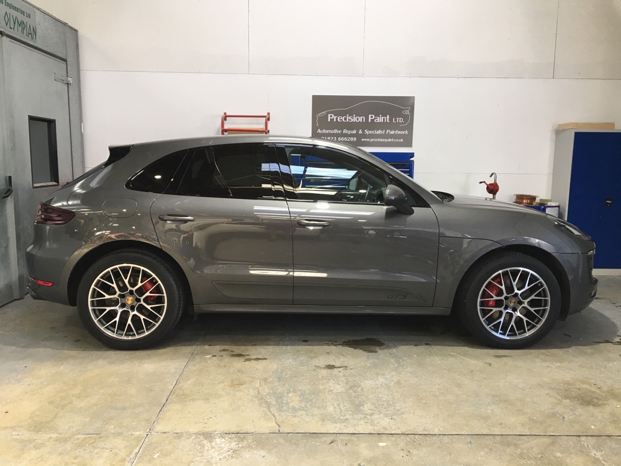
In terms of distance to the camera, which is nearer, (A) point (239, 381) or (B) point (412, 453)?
(B) point (412, 453)

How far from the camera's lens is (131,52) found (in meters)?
5.62

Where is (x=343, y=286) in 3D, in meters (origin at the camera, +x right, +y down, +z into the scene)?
(0.26, 0.41, 3.38)

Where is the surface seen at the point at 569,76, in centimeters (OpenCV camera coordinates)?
(343, -208, 579)

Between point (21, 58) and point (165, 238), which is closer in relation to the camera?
point (165, 238)

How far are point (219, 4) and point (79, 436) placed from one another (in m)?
5.14

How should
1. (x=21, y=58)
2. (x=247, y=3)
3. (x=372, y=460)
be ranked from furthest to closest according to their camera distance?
1. (x=247, y=3)
2. (x=21, y=58)
3. (x=372, y=460)

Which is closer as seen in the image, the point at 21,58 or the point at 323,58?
the point at 21,58

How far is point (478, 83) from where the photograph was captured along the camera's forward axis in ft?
18.9

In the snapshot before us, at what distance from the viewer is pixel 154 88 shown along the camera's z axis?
18.6 ft

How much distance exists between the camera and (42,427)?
2451 mm

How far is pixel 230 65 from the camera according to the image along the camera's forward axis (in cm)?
566

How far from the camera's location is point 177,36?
561 cm

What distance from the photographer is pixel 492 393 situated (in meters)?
2.84

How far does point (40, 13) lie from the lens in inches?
190

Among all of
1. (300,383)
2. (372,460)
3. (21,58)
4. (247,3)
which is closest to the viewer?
(372,460)

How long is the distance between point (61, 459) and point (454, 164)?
5287 millimetres

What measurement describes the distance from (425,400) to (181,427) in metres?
1.48

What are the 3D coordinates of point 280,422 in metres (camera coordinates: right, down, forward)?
(-0.17, 1.09, 2.51)

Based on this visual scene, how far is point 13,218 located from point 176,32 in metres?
2.98

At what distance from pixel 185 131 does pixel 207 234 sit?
292cm

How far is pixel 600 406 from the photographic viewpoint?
2715 millimetres

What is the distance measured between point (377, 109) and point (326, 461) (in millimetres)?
4580
